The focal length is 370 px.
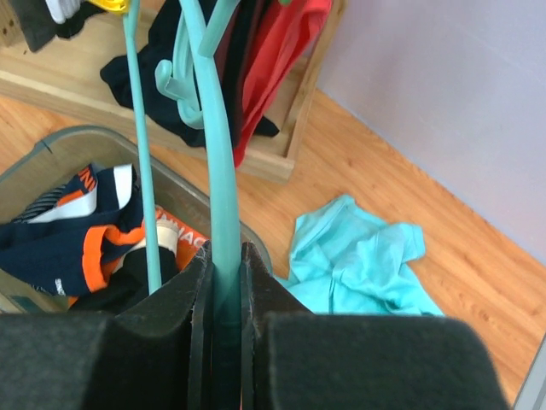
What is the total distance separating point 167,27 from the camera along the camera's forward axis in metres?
0.599

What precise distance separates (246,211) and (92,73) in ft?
1.201

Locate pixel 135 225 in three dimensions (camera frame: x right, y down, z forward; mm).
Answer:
(-166, 25, 430)

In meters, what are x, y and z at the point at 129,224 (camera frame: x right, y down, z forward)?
(-0.173, 0.023, 0.430)

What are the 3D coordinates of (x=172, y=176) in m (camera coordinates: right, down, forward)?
(-0.135, -0.039, 0.485)

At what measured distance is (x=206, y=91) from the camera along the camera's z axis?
0.134 meters

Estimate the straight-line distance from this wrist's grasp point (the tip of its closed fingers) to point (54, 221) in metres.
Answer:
0.359

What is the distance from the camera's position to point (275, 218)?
58.1 centimetres

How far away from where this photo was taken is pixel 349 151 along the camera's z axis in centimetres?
66.3

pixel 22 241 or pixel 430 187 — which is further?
pixel 430 187

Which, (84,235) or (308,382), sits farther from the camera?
(84,235)

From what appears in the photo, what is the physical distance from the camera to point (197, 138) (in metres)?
0.483

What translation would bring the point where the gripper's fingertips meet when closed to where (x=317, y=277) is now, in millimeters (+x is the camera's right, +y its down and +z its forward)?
(80, 84, 381)

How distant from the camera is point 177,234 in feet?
1.441

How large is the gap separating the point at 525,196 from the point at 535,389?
0.936 feet

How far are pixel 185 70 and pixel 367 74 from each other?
53.0 cm

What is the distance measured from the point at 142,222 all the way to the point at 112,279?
0.076 meters

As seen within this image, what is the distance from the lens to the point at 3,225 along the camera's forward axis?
42.3 centimetres

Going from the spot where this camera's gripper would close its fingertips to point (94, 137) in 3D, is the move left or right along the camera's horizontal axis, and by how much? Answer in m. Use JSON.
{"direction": "left", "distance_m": 0.231}

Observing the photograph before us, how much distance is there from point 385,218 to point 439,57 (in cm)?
25.1

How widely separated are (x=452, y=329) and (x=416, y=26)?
22.84 inches

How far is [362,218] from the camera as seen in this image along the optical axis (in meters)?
0.599

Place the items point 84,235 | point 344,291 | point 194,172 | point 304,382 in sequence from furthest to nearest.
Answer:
point 194,172 > point 344,291 > point 84,235 > point 304,382

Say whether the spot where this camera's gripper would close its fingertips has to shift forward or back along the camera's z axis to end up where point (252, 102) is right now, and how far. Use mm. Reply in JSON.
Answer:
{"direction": "forward", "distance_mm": 250}

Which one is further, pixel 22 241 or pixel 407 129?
pixel 407 129

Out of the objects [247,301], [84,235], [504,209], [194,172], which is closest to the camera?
[247,301]

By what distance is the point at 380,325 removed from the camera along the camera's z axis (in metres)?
0.034
